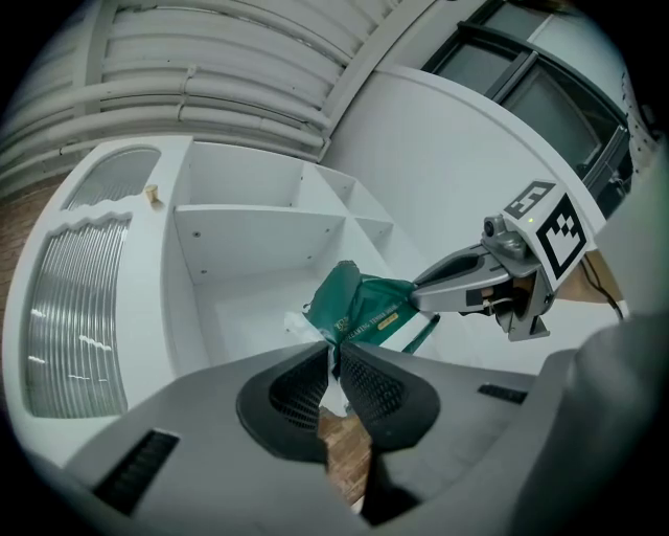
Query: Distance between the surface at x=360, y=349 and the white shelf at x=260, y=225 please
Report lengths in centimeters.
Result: The distance from the surface at x=360, y=349 to the white shelf at x=260, y=225 is 29.7 cm.
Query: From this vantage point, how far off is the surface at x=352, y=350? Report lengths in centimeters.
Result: Seen from the camera, the surface at x=352, y=350 lies at a depth of 9.7 cm.
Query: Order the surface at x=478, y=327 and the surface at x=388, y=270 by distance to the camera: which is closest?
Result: Between the surface at x=478, y=327 and the surface at x=388, y=270, the one more in the foreground is the surface at x=388, y=270.
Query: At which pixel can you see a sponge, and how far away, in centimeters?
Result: I can't spot any sponge.
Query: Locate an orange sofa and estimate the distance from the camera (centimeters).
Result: I can't find the orange sofa in this picture.
